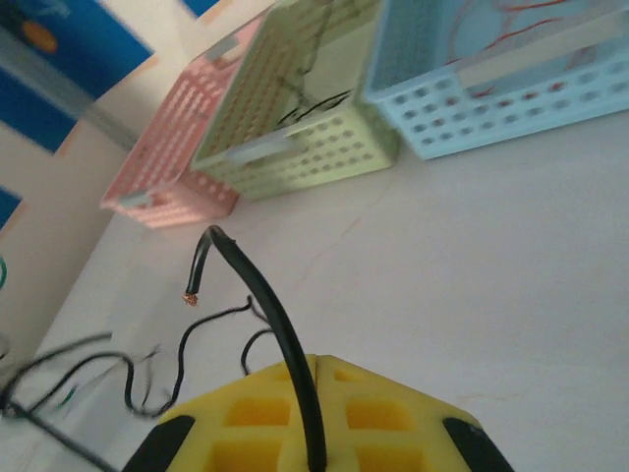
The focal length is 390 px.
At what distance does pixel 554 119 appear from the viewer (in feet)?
0.819

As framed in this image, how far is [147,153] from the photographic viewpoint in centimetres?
59.8

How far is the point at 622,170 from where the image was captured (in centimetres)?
22.0

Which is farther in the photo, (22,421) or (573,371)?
(22,421)

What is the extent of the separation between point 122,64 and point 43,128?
8.82 inches

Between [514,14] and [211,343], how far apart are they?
406 mm

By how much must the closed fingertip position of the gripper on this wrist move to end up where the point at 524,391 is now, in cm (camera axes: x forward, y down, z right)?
(10.1, 4.6, 10.6)

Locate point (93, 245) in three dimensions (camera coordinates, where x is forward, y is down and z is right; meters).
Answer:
(0.818, 0.020, -0.466)

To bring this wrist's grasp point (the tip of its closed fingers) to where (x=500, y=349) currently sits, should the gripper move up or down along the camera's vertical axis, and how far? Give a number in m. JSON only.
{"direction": "down", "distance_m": 0.029}

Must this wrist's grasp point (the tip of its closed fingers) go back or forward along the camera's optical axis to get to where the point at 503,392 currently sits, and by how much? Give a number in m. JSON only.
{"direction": "forward", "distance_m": 0.106}

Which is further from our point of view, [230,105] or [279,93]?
[279,93]

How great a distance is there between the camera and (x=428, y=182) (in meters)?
0.305

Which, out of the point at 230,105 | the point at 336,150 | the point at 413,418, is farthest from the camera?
the point at 230,105

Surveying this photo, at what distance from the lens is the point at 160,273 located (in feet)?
1.656

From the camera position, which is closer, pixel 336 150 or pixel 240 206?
pixel 336 150

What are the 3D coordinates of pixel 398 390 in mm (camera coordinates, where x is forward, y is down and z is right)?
(73, 29, 16)

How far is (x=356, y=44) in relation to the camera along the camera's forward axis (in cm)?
49.3

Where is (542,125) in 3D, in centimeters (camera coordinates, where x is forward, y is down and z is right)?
(25.7, -7.4, 15.4)

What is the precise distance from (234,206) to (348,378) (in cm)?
41.6

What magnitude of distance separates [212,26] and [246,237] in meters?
0.378

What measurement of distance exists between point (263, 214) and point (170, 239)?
0.187 metres

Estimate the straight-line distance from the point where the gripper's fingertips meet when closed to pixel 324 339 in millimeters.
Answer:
200

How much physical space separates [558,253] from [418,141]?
12.8 cm

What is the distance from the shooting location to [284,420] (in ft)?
0.243

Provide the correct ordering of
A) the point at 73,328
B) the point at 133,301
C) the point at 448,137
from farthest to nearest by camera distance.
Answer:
the point at 73,328 > the point at 133,301 > the point at 448,137

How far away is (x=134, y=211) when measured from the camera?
0.529 metres

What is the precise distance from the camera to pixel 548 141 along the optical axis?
0.259 metres
